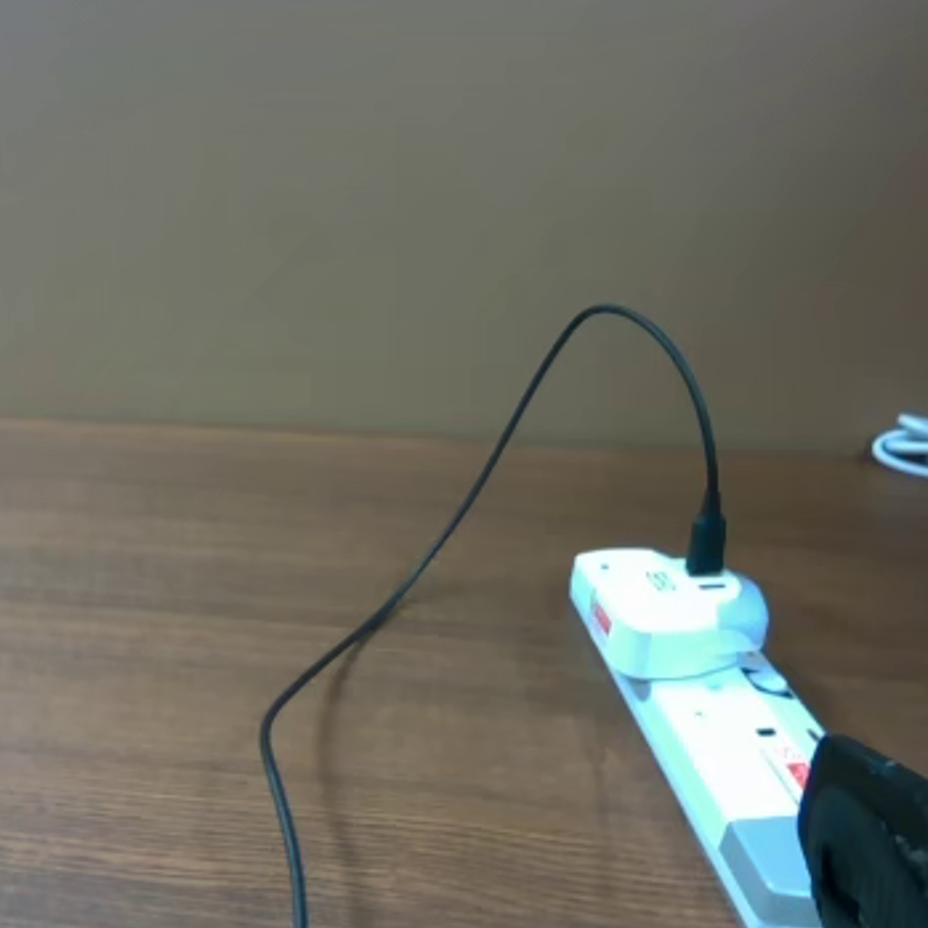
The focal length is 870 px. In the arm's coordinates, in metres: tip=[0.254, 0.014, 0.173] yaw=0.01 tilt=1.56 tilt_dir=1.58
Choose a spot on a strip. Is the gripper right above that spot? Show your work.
Strip: at (713, 713)
Going straight down, the gripper lands: below the picture
Gap right in the picture ≈ 0.133 m
Gap up in the picture ≈ 0.193 m
Picture right, in the arm's axes = (cos(yaw), sin(yaw)) = (cos(0.01), sin(0.01)) = (1.000, 0.010)
Picture up, in the arm's axes = (-sin(yaw), cos(yaw)) = (-0.010, 1.000)
Move = gap right * picture right + gap up * picture up = 0.133 * (1.000, 0.010) + 0.193 * (-0.010, 1.000) = (0.131, 0.194) m
Target = tip + move = (0.254, 0.014) + (0.131, 0.194) = (0.385, 0.208) m
Distance to move = sqrt(0.131^2 + 0.194^2) = 0.234 m
Lined up (within 0.02 m)? 0.234 >= 0.02, so no
